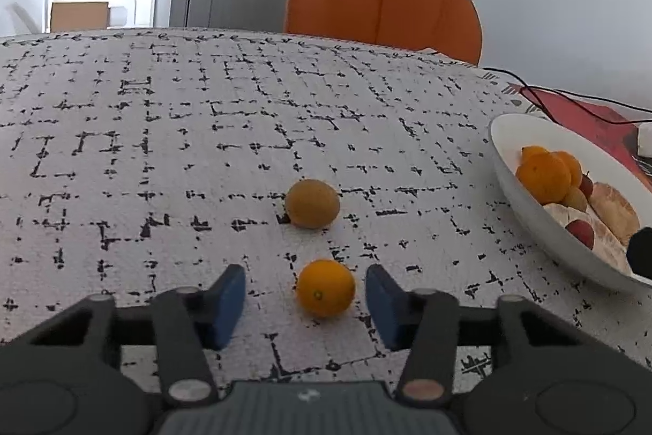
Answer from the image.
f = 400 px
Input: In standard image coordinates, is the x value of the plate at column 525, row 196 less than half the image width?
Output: no
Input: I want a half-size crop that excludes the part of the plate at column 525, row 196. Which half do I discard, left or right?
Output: right
